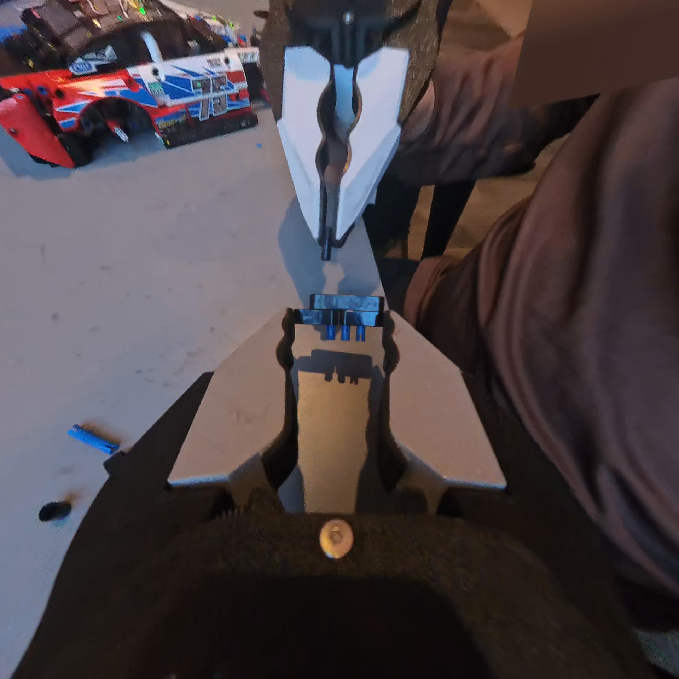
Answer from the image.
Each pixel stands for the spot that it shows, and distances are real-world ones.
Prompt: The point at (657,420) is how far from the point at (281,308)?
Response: ~0.219 meters

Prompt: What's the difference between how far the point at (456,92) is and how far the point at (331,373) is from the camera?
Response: I'd say 0.078 meters.

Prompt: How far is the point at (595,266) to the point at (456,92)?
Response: They're about 0.205 meters apart.

